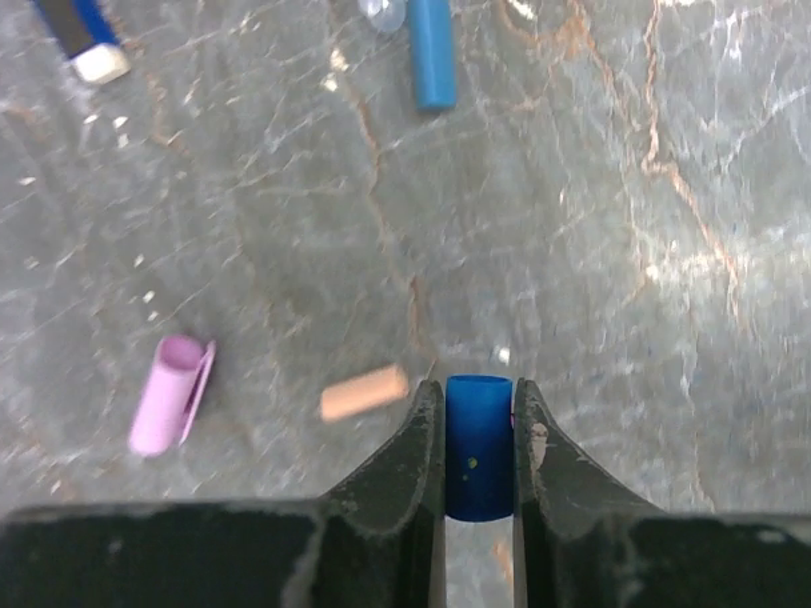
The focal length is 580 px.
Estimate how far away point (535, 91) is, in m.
0.18
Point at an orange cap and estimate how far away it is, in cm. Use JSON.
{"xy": [364, 392], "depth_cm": 20.6}
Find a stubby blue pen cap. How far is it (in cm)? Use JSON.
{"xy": [479, 447], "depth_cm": 12.2}
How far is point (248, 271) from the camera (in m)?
0.20
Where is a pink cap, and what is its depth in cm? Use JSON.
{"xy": [168, 394], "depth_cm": 19.8}
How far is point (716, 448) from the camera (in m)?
0.21
